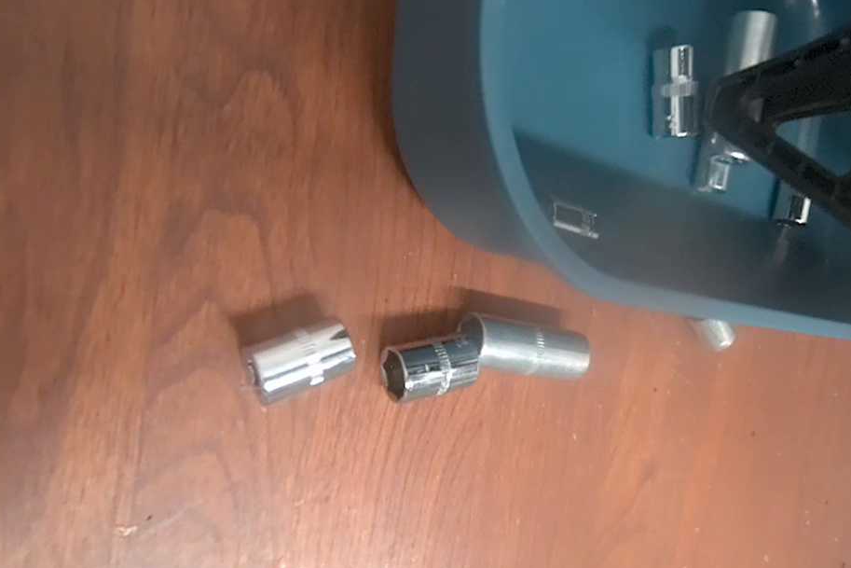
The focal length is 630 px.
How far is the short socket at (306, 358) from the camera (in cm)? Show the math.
Real size ≈ 2.6 cm
Endpoints: (251, 380), (351, 341)
Size in pixels = √((351 − 251)² + (380 − 341)²) = 107 px
Depth = focal length × real size ÷ size in pixels = 630 × 2.6 ÷ 107 = 15.3 cm
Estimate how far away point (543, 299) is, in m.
0.229
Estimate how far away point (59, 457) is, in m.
0.145
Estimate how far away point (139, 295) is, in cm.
15.0
